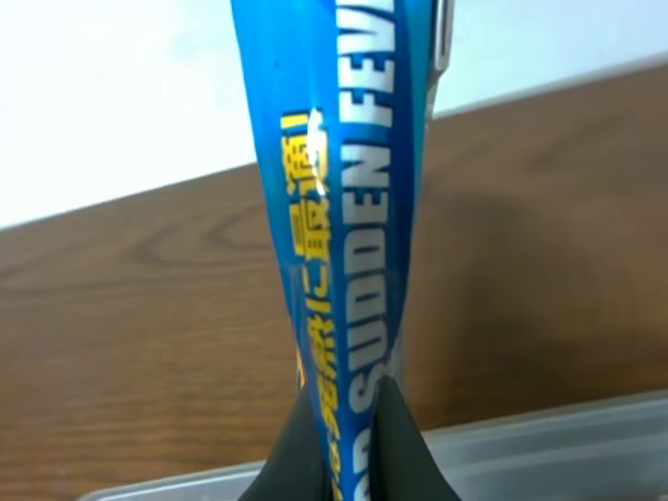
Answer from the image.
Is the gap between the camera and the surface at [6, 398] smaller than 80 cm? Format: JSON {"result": true}
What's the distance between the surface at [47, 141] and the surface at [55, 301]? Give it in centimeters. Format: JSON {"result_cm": 16.7}
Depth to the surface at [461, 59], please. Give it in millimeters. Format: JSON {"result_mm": 451}
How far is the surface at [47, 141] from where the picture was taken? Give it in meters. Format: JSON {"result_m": 0.517}
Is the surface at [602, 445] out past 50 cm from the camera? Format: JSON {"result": false}
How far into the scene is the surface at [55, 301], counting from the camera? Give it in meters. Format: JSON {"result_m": 0.495}
